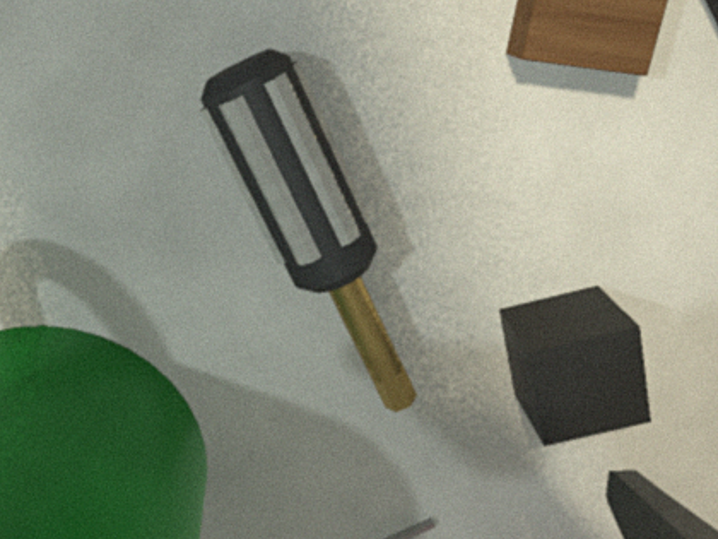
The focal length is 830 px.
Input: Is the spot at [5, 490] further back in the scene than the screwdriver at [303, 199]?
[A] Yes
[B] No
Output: B
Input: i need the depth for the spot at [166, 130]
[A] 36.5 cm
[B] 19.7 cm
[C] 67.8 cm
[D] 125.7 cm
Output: B
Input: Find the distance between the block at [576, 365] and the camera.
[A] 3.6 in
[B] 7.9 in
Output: B
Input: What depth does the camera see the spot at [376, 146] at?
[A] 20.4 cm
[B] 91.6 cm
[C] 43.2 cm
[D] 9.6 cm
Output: A
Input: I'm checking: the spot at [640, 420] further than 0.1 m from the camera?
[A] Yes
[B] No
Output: A
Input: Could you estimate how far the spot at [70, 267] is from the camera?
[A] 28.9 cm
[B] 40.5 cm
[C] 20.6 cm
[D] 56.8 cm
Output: C
